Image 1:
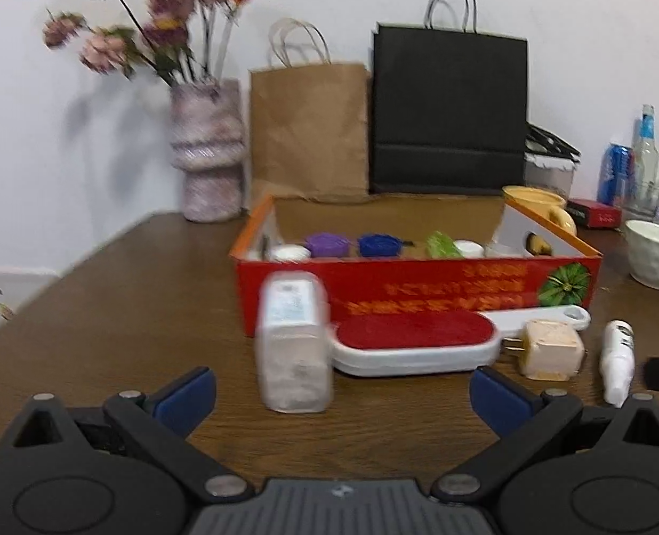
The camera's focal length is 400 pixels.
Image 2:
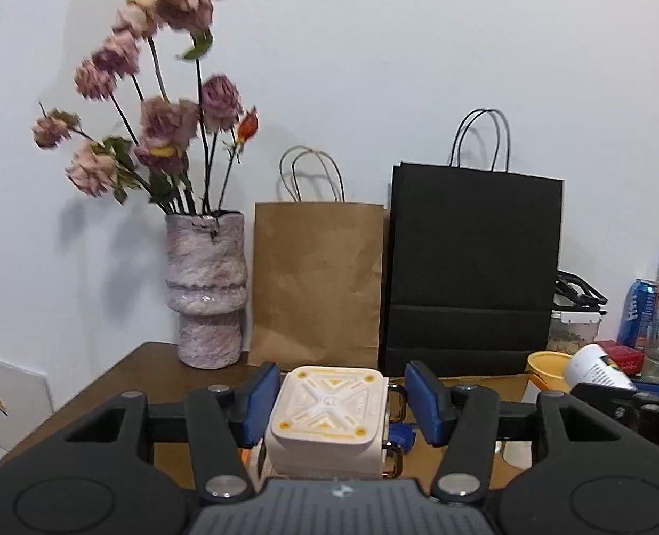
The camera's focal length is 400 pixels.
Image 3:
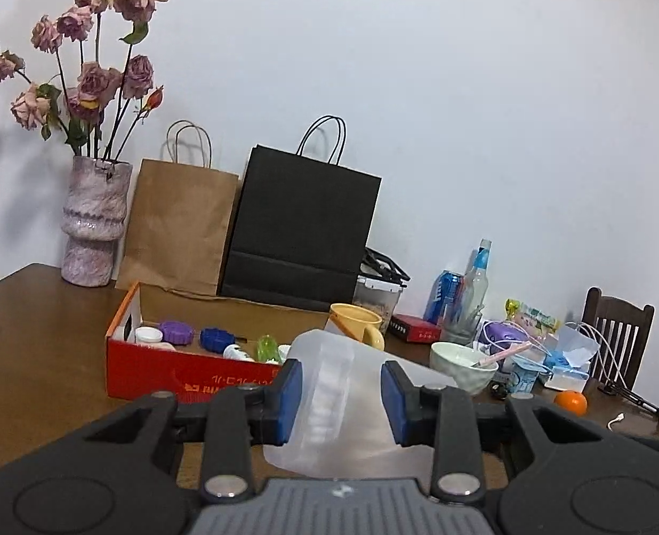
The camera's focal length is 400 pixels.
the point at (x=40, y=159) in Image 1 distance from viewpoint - 29 in
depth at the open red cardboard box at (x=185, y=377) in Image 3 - 15 in
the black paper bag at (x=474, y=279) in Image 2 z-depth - 21 in
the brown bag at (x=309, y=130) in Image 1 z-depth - 25 in
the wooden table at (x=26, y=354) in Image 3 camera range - 15 in
